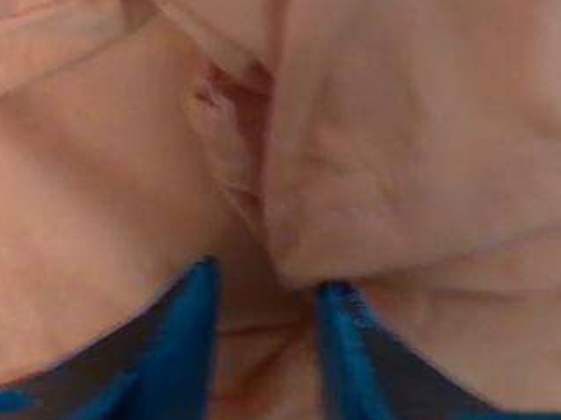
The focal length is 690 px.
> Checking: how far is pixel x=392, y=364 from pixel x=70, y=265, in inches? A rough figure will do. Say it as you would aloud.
three inches
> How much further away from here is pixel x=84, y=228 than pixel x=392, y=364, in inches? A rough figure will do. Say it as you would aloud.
two inches
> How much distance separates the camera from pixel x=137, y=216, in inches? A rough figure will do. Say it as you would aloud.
six inches
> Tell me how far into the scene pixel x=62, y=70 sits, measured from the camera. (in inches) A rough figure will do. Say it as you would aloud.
five inches
